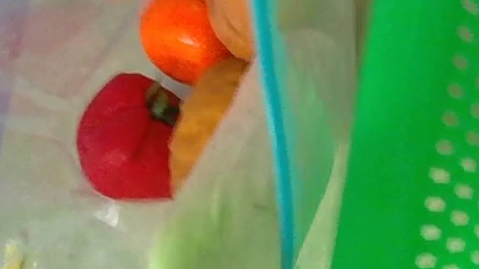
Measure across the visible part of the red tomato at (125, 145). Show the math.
Physical size ≈ 7.0 cm
Edge pixels: (121, 199), (131, 74)
Apparent size = √((131 − 121)² + (199 − 74)²) = 125 px
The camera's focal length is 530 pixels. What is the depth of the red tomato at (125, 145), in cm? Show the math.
Distance = focal length × physical size ÷ apparent size = 530 × 7.0 ÷ 125 = 29.7 cm
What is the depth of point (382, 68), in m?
0.128
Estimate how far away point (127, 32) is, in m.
0.403
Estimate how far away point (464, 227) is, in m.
0.146
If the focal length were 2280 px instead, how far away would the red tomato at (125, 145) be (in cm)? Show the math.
Distance = focal length × physical size ÷ apparent size = 2280 × 7.0 ÷ 125 = 127.7 cm
